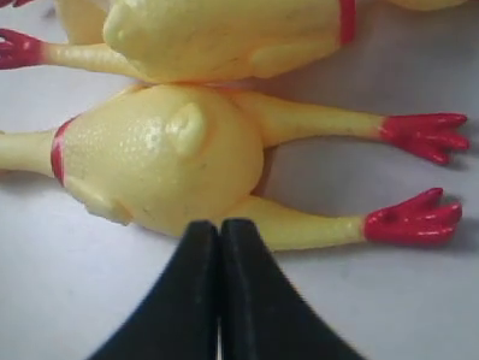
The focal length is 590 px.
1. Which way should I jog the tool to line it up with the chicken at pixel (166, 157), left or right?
Left
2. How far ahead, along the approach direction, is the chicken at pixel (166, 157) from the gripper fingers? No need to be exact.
Approx. 0.16 meters
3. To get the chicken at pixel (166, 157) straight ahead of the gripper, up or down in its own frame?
Down
